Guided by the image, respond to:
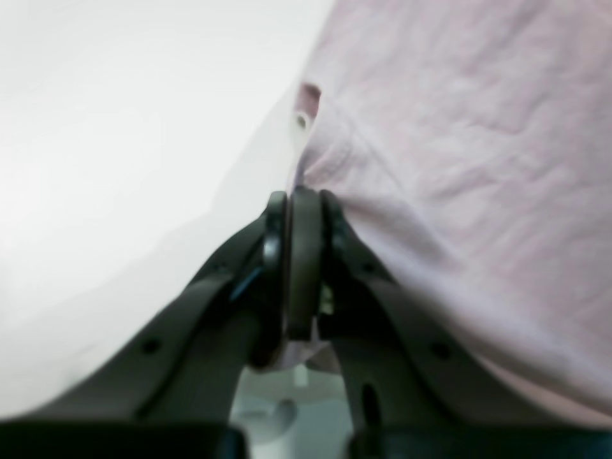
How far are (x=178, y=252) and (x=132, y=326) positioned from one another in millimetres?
39

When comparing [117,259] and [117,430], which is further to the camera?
[117,259]

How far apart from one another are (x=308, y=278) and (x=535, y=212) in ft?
0.412

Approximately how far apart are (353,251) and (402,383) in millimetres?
37

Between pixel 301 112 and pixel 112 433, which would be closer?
pixel 112 433

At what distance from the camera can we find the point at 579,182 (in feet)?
0.535

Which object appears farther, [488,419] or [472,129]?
[472,129]

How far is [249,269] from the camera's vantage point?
0.290 ft

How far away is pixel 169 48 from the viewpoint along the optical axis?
15.2 centimetres

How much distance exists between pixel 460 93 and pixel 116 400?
0.171 meters

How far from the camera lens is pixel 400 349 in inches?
2.55

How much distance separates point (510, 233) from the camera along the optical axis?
6.15 inches

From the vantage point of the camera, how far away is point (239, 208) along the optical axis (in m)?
0.161

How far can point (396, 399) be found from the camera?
0.207 feet

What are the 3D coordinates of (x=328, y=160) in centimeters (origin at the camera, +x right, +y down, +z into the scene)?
(0.9, -2.9, 14.5)

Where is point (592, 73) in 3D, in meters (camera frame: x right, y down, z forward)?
(0.140, -0.076, 0.169)

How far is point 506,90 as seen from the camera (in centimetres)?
16.2
